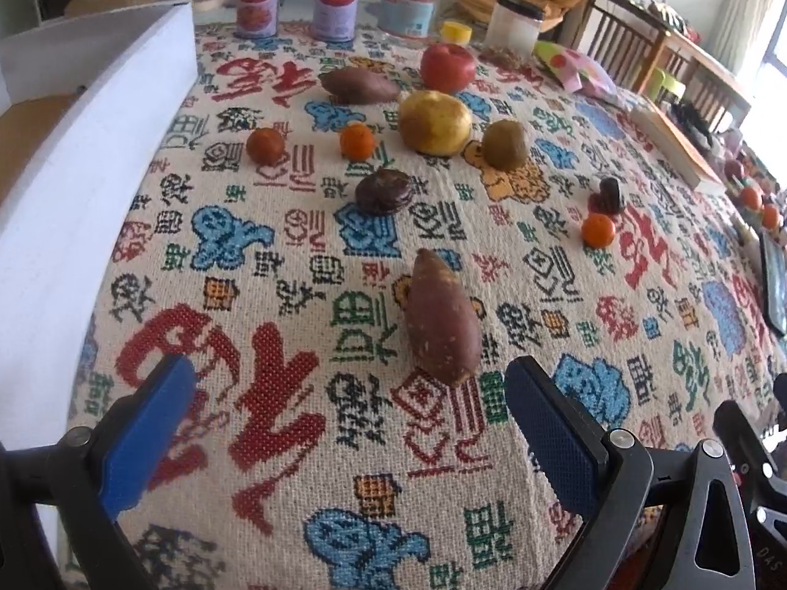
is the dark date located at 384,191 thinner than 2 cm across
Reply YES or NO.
NO
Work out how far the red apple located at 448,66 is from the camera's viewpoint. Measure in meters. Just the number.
0.381
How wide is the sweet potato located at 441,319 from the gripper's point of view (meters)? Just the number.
0.038
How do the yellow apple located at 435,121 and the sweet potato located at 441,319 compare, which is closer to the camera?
sweet potato
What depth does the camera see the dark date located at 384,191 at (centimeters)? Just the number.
25.8
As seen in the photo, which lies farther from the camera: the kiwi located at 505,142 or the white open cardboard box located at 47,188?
kiwi
